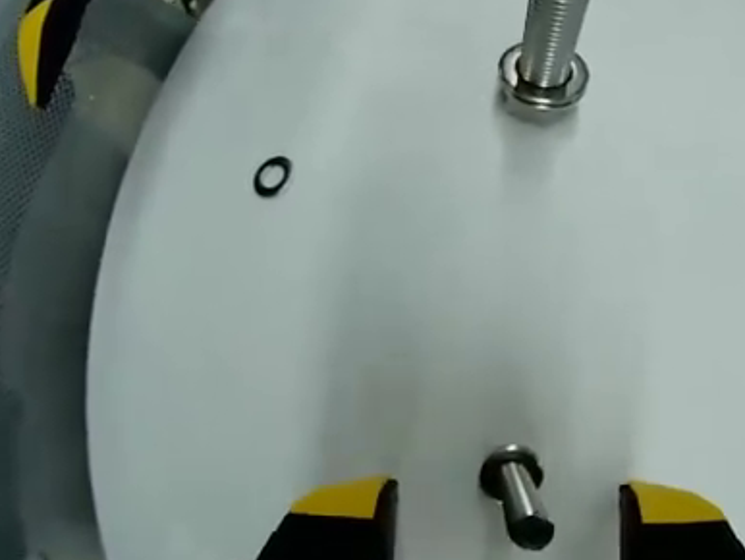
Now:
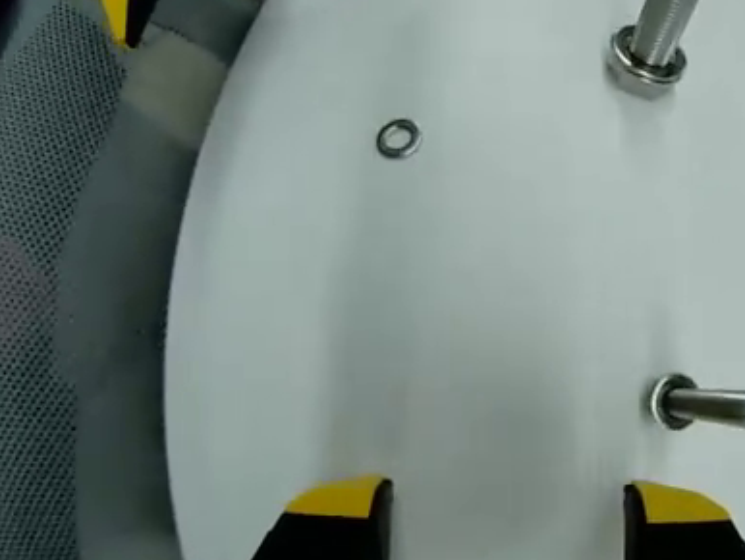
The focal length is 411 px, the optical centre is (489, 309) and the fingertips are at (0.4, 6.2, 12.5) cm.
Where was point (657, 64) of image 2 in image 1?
[551, 87]
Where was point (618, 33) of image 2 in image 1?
[506, 54]
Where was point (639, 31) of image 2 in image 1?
[526, 50]
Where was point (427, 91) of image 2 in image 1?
[308, 124]
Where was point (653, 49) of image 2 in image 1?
[544, 70]
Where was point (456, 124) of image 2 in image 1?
[328, 160]
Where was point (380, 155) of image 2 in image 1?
[257, 193]
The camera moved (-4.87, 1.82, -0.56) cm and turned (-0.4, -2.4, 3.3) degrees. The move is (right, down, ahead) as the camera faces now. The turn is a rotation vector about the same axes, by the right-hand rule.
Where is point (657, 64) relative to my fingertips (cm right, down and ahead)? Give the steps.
Same point in image 1: (551, 87)
Lens distortion: too large to triangulate
Estimated depth ≈ 14.5 cm
Right of the camera ≈ 7.3 cm
Down from the camera ≈ -10.6 cm
From the fingertips = (right, down, depth) - fingertips = (7.3, -10.6, 14.5) - (0.4, 6.2, 12.5) = (6.9, -16.8, 2.0) cm
If I closed now, would that point be between the fingertips? no
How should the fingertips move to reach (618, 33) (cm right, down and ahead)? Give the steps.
Same point in image 1: (506, 54)
Lens distortion: too large to triangulate
Estimated depth ≈ 14.8 cm
Right of the camera ≈ 5.8 cm
Down from the camera ≈ -12.4 cm
From the fingertips = (right, down, depth) - fingertips = (5.8, -12.4, 14.8) - (0.4, 6.2, 12.5) = (5.4, -18.6, 2.3) cm
If I closed now, would that point be between the fingertips? no
